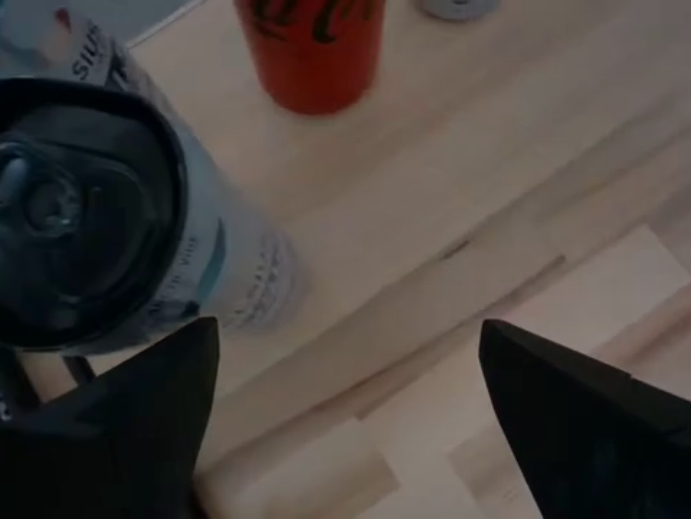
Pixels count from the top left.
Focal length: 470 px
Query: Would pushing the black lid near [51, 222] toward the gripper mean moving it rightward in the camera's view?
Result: yes
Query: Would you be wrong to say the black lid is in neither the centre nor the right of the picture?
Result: no
